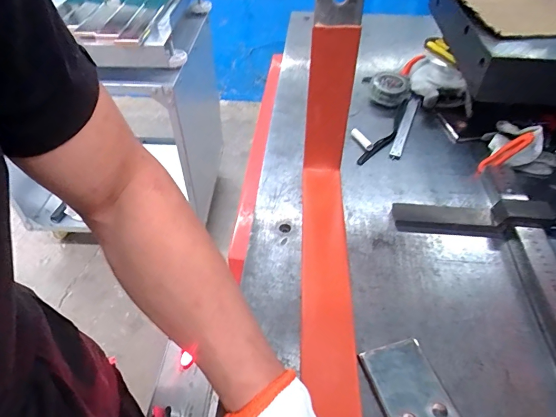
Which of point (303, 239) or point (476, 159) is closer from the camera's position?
point (303, 239)

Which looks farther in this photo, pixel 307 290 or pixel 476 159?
pixel 476 159

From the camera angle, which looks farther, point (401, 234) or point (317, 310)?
point (401, 234)

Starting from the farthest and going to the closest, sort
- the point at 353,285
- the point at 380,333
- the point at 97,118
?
the point at 353,285
the point at 380,333
the point at 97,118

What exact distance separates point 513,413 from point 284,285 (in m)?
0.230

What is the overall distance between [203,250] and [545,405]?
31.7 cm

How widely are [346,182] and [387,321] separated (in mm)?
211

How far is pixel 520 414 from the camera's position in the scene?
0.334 meters

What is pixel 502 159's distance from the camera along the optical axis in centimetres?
52.6

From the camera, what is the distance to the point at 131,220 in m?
0.295

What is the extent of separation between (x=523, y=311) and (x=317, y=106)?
0.314 meters

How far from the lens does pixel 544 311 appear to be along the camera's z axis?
387mm

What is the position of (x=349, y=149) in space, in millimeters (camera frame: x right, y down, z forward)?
(108, -88, 596)

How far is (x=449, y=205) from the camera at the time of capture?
1.643 feet

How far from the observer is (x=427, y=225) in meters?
0.478

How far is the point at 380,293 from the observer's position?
0.419 m

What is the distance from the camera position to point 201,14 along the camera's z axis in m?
1.373

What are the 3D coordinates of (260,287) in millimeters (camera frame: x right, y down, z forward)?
(-18, 85, 423)

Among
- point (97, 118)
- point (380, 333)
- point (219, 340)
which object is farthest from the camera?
point (380, 333)

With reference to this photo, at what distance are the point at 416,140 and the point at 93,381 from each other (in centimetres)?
53.1

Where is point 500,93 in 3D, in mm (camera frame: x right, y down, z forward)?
(287, -148, 510)

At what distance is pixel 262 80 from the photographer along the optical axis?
98.36 inches

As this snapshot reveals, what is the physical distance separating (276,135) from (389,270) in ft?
0.959
